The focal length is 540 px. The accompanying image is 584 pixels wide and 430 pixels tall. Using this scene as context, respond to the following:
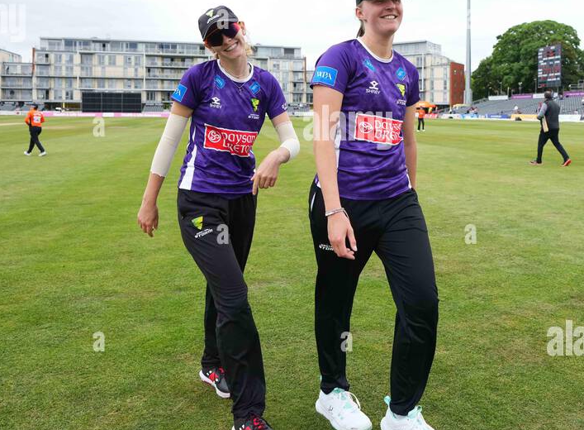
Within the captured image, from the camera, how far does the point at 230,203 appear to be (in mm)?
3507

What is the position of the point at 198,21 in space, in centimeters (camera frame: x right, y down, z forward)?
(-60, -125, 346)

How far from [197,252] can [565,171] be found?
1386 centimetres

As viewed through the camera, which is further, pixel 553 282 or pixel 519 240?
pixel 519 240

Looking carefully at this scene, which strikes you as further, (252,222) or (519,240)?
(519,240)

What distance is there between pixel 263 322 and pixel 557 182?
10.2 m

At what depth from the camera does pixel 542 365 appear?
12.7 feet

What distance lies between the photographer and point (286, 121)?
373 centimetres

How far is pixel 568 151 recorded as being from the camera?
2044cm

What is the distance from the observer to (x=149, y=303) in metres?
5.46

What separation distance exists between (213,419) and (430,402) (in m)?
1.36

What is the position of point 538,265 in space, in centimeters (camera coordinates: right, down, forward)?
(291, 60, 616)

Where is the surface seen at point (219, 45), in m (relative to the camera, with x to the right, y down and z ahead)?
(-0.45, -1.05, 3.32)

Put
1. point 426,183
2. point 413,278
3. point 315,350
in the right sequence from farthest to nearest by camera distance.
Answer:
point 426,183 > point 315,350 > point 413,278

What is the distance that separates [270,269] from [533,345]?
10.1 feet

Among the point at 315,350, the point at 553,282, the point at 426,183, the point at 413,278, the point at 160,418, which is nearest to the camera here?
the point at 413,278

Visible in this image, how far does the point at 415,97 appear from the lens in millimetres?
3418

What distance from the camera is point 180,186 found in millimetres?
3596

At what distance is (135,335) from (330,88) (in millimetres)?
2868

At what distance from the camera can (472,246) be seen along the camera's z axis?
7071 mm

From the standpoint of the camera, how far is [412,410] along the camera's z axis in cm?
307

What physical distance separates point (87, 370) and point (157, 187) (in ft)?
5.00

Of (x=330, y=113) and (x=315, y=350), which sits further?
(x=315, y=350)
